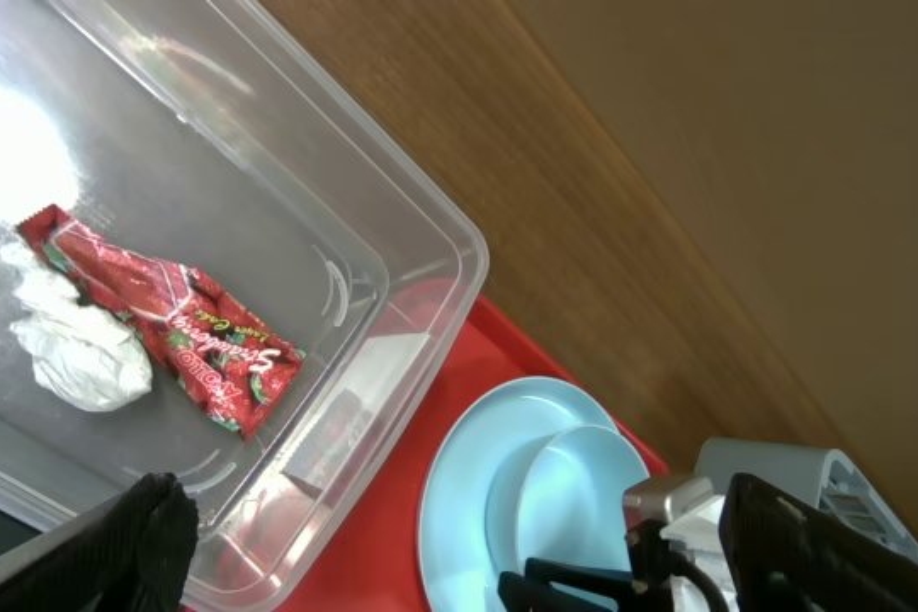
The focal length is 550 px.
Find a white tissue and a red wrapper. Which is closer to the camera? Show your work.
White tissue: at (92, 366), depth ≈ 22.4 cm
Red wrapper: at (232, 364), depth ≈ 27.4 cm
Compare the depths: 22.4 < 27.4
Closer to the camera: white tissue
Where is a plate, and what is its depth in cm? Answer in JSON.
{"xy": [531, 407], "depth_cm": 38.3}
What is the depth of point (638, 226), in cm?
50.1
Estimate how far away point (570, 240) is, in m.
0.449
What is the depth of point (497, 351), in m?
0.381
